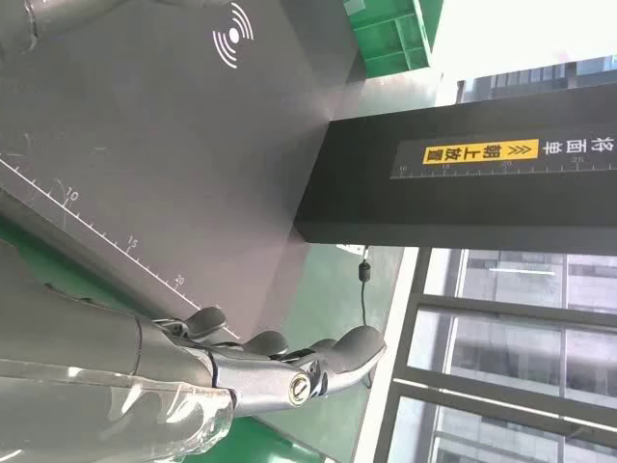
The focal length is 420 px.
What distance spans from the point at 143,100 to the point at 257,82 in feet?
0.40

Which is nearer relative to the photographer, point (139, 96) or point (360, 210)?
point (139, 96)

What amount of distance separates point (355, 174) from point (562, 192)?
0.16 metres

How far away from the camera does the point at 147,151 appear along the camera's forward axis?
0.23 meters

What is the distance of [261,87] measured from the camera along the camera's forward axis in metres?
0.33

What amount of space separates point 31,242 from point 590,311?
269.3cm

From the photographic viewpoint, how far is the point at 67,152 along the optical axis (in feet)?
0.63

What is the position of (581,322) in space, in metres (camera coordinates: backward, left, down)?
(-2.288, -1.429, 0.480)

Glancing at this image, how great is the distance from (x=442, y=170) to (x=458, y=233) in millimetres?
59

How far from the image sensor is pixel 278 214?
14.04 inches

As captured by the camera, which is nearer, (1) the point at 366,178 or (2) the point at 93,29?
(2) the point at 93,29

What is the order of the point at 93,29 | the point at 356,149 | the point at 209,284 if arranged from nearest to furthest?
the point at 93,29
the point at 209,284
the point at 356,149

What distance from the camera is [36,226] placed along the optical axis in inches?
7.17

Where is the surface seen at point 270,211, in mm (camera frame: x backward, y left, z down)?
(-347, 32, -16)

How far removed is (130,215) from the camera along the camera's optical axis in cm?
22.4

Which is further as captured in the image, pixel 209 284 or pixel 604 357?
pixel 604 357

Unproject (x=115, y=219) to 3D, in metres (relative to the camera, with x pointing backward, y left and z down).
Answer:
(-0.216, 0.104, -0.007)

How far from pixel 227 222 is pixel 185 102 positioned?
0.09m

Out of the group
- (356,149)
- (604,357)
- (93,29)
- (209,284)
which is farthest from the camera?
(604,357)

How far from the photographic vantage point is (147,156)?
0.23 m

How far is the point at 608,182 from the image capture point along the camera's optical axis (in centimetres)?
28.6

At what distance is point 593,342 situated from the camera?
2211 millimetres

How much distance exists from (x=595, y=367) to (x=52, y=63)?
2.59 m
